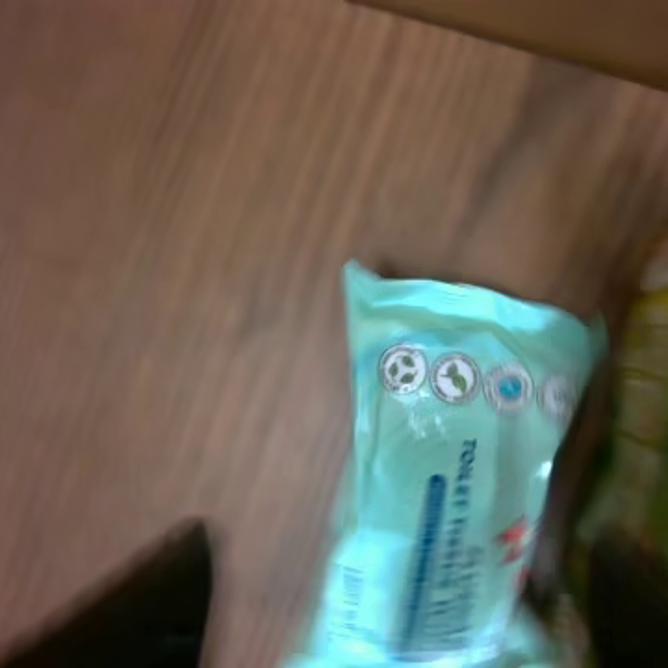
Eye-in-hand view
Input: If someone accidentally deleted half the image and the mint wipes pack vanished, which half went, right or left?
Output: right
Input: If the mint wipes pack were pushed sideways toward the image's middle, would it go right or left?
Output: left
